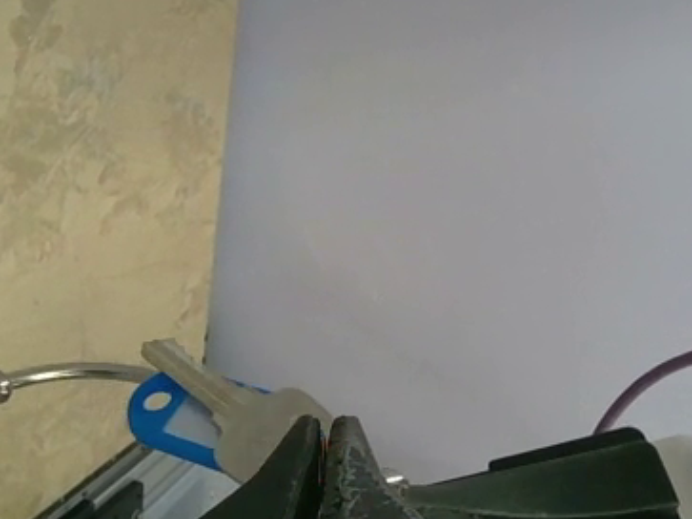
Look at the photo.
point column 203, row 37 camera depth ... 689 millimeters
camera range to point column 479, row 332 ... 790 millimeters
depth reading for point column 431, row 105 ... 758 millimeters
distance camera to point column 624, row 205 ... 718 millimeters
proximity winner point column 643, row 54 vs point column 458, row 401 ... point column 643, row 54
